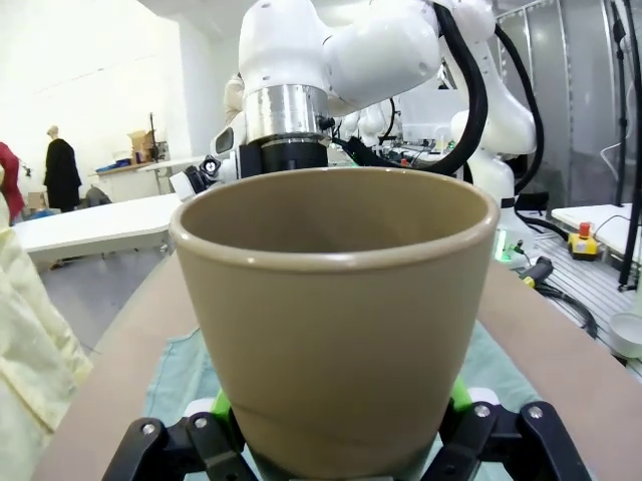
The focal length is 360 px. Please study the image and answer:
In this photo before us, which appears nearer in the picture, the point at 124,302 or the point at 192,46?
the point at 124,302

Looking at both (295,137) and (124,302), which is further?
(124,302)

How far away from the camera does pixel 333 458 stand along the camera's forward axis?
0.080 meters

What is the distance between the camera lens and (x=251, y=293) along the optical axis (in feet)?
0.204

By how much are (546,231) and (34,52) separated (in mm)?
5764

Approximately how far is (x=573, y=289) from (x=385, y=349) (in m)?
0.877

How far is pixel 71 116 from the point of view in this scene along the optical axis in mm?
3841

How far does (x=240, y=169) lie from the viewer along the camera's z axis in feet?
1.052

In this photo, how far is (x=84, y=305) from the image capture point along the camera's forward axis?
235.1 cm

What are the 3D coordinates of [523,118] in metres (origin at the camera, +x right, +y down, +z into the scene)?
(0.475, -0.297, 0.718)

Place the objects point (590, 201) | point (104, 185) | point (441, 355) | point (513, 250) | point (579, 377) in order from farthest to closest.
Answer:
point (104, 185), point (590, 201), point (513, 250), point (579, 377), point (441, 355)

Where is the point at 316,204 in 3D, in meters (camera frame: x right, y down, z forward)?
(-0.001, -0.014, 0.125)

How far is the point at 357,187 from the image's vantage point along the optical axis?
12.3 cm

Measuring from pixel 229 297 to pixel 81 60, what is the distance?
17.255ft

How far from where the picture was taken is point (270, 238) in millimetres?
122

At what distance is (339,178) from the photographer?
0.402 feet

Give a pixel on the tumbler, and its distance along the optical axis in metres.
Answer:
(336, 310), 0.060 metres

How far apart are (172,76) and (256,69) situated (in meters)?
3.592
